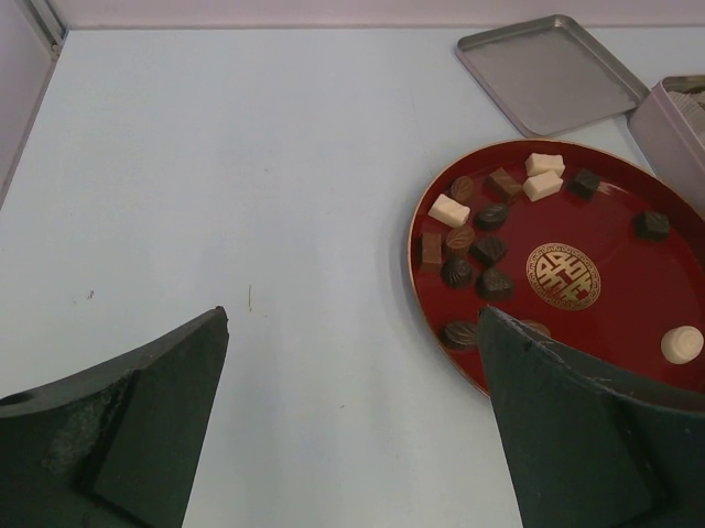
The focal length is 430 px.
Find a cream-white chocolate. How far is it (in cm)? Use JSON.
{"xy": [446, 209], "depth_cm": 41.8}
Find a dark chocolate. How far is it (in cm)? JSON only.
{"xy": [652, 226], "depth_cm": 41.5}
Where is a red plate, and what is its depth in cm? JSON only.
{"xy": [650, 283], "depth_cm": 40.3}
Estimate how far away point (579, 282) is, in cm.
39.9
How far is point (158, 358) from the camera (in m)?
0.100
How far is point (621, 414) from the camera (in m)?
0.069
